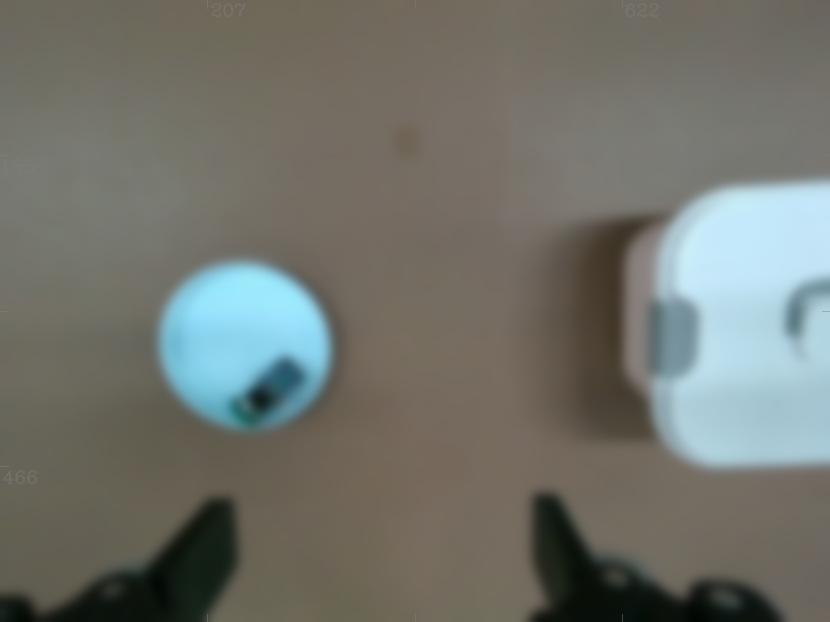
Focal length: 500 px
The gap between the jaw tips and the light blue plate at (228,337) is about 45 cm.
